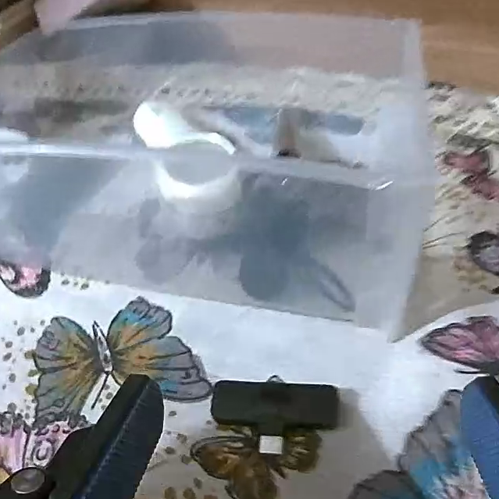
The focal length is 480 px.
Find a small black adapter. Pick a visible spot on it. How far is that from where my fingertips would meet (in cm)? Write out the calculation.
Where the fingertips would meet: pixel (314, 396), depth: about 12.9 cm
Small black adapter: pixel (276, 404), depth: about 16.2 cm
Ahead = object depth - fingertip depth = 16.2 - 12.9 = 3.3 cm
Right of the fingertips: about -1.3 cm
Down from the fingertips: about 1.2 cm
Straight-line distance = sqrt(ahead^2 + right^2 + down^2) = sqrt(3.3^2 + (-1.3)^2 + 1.2^2) = 3.7 cm
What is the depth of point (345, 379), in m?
0.172
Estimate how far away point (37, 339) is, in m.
0.179
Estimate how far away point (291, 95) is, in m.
0.316
